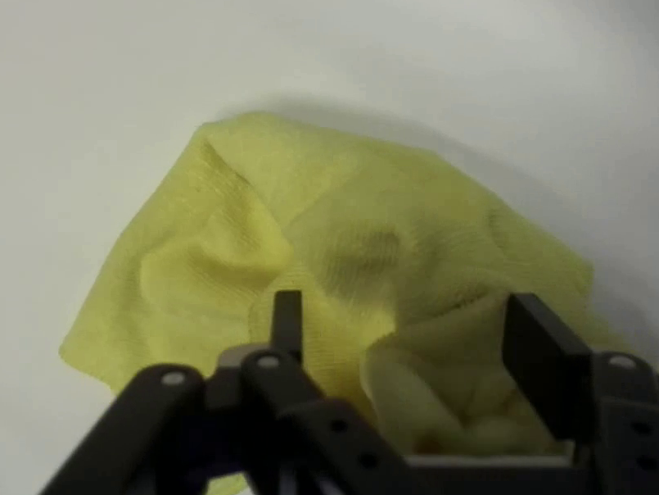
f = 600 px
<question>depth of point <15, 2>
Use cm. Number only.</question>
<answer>25.5</answer>
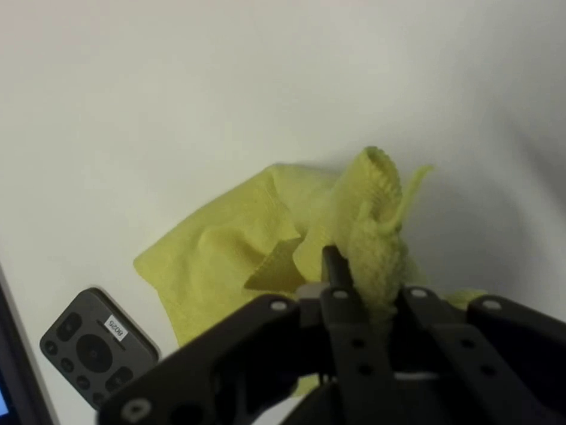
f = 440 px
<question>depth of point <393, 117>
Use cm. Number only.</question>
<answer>26.1</answer>
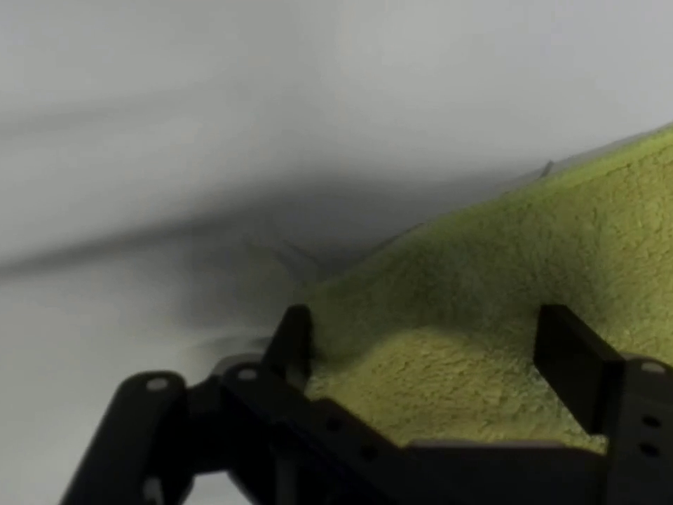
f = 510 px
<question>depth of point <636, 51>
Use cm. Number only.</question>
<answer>15.3</answer>
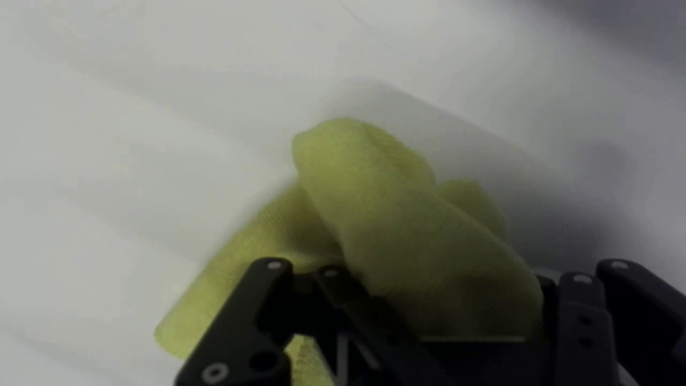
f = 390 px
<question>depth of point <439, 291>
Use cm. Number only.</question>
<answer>10.9</answer>
